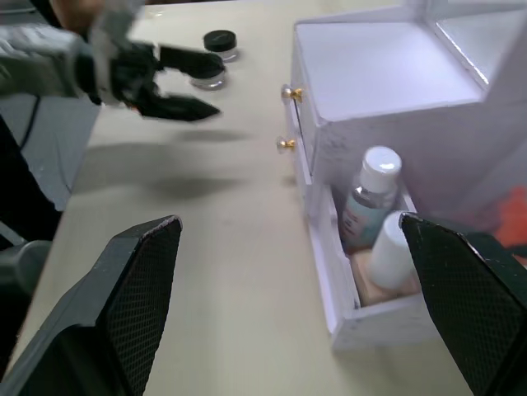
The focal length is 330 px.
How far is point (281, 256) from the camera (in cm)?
27.2
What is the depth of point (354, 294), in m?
0.183
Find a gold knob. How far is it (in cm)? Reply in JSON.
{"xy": [284, 144], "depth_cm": 31.6}
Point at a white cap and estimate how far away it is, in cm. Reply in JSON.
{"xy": [381, 162], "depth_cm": 19.3}
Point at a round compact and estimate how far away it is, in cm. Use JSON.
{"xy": [220, 41], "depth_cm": 48.0}
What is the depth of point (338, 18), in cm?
29.0
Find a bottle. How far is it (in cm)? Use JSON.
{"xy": [372, 195], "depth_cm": 20.4}
